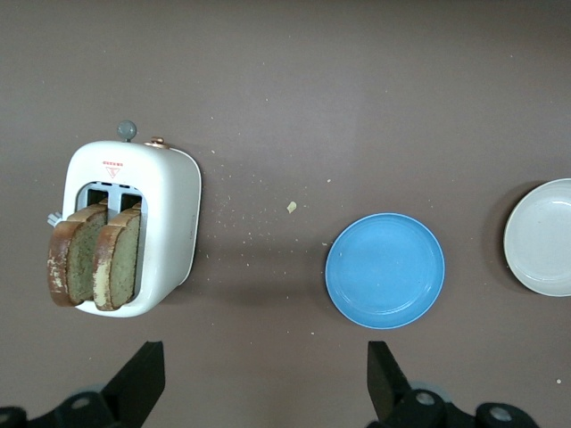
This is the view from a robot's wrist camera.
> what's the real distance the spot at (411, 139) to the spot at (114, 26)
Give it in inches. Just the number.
20.1
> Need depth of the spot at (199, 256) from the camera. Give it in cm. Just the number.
59.2
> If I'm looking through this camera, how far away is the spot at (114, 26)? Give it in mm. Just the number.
545
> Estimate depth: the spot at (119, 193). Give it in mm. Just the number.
422
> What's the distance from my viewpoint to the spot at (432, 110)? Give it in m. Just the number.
0.562
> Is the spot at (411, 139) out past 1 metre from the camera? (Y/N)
N
